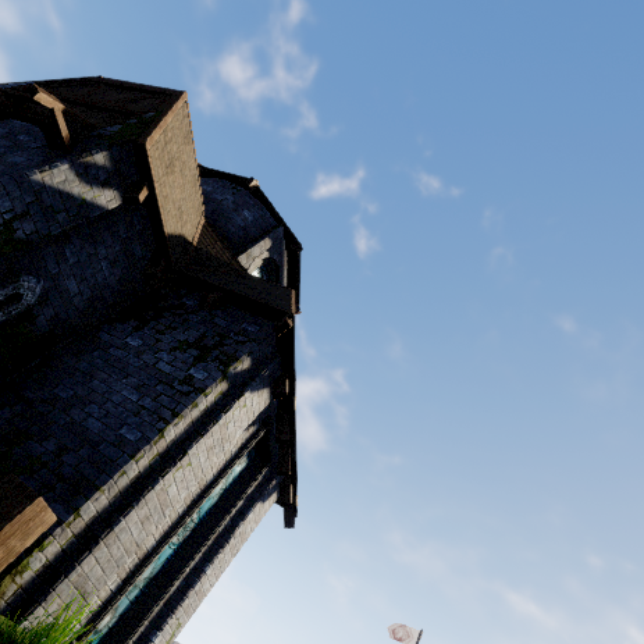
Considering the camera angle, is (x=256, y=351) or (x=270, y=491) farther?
(x=270, y=491)

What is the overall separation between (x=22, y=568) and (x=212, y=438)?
3123mm

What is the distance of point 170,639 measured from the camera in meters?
8.72

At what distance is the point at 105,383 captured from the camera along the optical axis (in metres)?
7.32

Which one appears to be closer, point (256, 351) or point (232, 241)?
point (256, 351)

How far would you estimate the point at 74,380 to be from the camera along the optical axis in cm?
734

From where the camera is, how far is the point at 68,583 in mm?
5560

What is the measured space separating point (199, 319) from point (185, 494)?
3.28 meters

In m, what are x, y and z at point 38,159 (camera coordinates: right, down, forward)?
(-4.43, -2.51, 6.86)

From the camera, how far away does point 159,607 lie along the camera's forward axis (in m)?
8.31

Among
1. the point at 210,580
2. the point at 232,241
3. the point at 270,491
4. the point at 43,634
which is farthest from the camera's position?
the point at 232,241

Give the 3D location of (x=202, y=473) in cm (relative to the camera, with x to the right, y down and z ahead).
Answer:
(-214, 268, 766)

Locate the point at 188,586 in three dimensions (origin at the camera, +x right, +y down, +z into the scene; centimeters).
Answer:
(-280, 548, 889)

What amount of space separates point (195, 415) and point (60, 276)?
3.39m

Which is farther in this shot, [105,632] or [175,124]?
[175,124]

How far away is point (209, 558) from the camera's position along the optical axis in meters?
9.34

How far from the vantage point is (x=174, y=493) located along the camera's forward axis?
7.07 meters

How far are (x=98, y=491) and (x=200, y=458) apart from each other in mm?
1889

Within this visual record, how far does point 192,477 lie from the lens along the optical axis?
741 centimetres

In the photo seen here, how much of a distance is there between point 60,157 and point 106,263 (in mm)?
2027

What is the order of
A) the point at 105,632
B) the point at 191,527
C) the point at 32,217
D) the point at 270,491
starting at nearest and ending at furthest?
the point at 32,217
the point at 105,632
the point at 191,527
the point at 270,491

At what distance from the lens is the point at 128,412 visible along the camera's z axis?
6.85 metres

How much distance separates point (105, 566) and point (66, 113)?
271 inches
